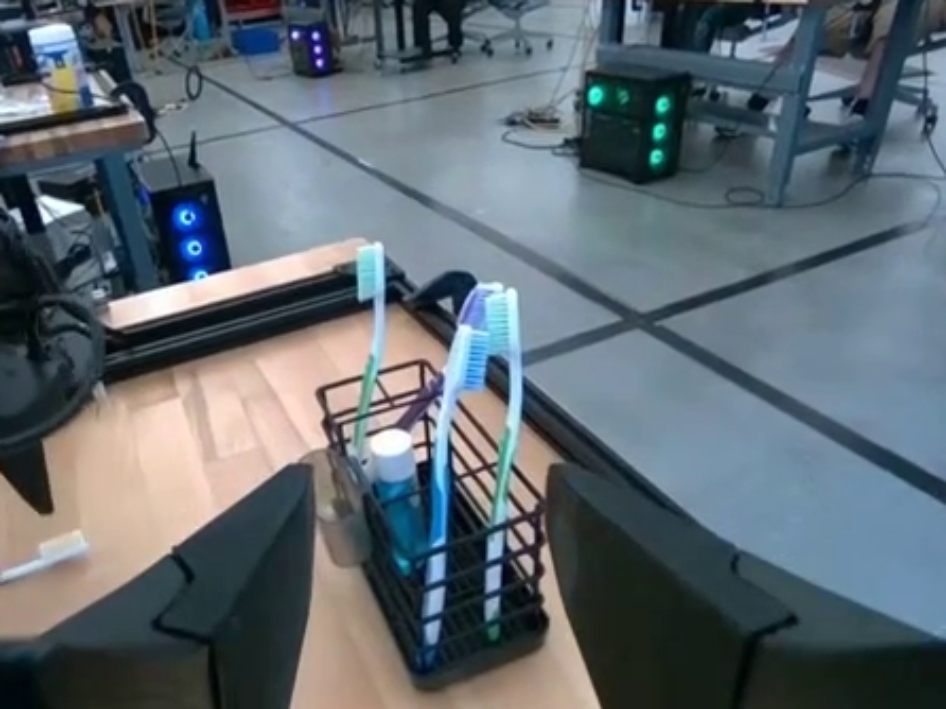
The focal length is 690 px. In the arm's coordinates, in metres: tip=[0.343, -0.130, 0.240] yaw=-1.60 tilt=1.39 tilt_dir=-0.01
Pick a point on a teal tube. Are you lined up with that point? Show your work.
Teal tube: pixel (393, 499)
Where the gripper would land if lowered vertically: below the picture
Gap right in the picture ≈ -0.020 m
Gap up in the picture ≈ 0.199 m
Picture right, in the arm's axes = (cos(yaw), sin(yaw)) = (cos(-1.60), sin(-1.60)) = (-0.029, -1.000)
Picture up, in the arm's axes = (-sin(yaw), cos(yaw)) = (1.000, -0.029)
Move = gap right * picture right + gap up * picture up = -0.020 * (-0.029, -1.000) + 0.199 * (1.000, -0.029) = (0.200, 0.014) m
New position = tip + move = (0.343, -0.130) + (0.200, 0.014) = (0.543, -0.116) m
Distance to move = sqrt(0.200^2 + 0.014^2) = 0.200 m
Lined up (within 0.02 m)? 0.200 >= 0.02, so no
